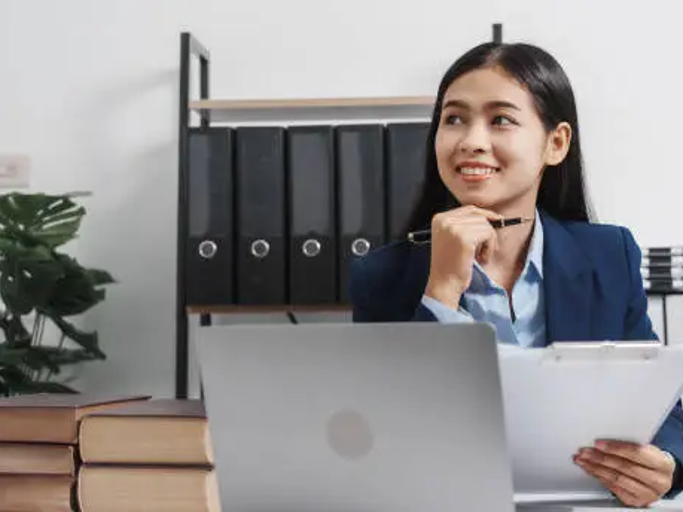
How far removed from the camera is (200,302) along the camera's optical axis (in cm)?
229

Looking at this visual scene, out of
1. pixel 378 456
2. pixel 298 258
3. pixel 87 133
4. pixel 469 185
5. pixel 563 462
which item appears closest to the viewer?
pixel 378 456

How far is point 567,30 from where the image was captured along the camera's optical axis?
103 inches

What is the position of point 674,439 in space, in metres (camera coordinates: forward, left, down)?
(1.16, -0.38, 0.21)

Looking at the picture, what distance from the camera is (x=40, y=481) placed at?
46.1 inches

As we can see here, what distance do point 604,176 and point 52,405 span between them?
178cm

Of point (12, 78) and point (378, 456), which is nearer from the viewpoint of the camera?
point (378, 456)

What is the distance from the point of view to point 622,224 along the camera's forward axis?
260 cm

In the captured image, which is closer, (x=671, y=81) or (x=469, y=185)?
(x=469, y=185)

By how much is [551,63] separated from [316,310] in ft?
3.44

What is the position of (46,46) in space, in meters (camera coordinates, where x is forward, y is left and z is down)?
(2.72, 0.77, -0.54)

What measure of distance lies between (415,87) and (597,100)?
0.46 metres

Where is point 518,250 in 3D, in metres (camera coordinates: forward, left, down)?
(1.39, -0.24, -0.01)

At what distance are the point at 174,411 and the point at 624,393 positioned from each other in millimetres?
515

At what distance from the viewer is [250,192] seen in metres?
2.29

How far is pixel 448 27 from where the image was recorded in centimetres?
264

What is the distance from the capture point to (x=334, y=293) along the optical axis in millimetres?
2282

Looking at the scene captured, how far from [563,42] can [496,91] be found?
1.42m

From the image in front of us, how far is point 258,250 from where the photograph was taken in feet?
7.50

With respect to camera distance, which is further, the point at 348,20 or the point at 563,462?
the point at 348,20

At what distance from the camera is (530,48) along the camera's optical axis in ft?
4.55

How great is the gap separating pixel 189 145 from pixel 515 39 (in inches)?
35.3

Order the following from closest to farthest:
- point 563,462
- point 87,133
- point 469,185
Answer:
point 563,462 → point 469,185 → point 87,133
